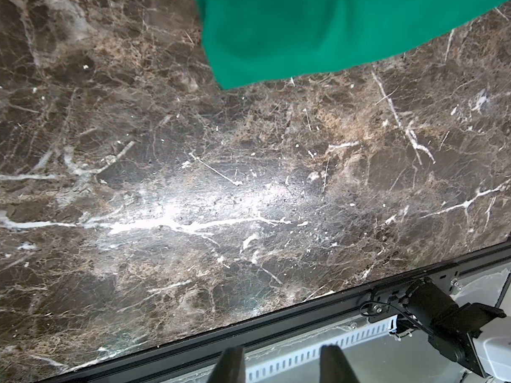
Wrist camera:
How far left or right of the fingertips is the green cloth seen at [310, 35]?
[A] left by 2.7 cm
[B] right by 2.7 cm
B
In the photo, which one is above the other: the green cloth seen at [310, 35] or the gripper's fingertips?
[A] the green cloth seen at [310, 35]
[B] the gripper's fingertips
A
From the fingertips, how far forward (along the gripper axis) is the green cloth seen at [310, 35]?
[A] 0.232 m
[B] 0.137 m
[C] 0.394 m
A
